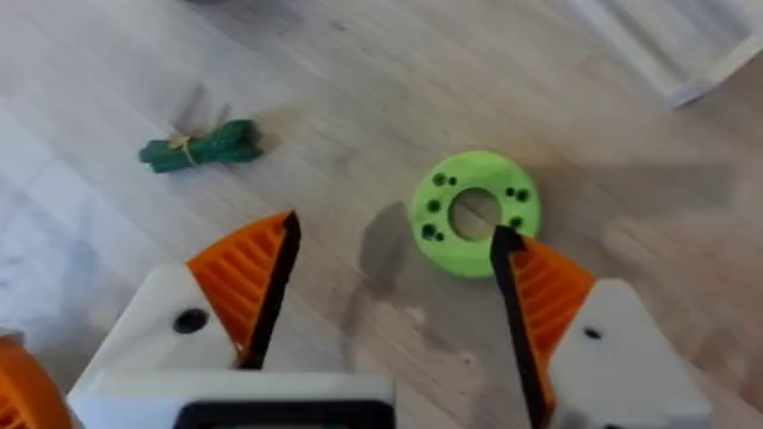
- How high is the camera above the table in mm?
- 326mm
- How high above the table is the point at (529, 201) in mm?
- 20mm
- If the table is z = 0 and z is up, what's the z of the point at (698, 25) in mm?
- 39mm
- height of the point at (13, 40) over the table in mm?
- 0mm
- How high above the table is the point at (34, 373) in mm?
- 154mm
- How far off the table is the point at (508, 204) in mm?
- 20mm
